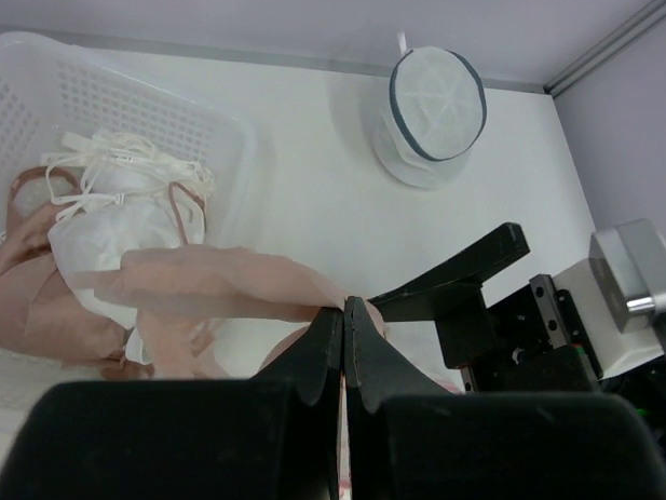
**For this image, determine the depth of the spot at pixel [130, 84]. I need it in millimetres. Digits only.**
449

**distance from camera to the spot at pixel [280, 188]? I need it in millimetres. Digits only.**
583

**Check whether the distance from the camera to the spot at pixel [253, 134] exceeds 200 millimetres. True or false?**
True.

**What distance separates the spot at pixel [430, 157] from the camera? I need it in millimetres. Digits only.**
573

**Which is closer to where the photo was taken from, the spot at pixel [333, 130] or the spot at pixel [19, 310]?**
spot at pixel [19, 310]

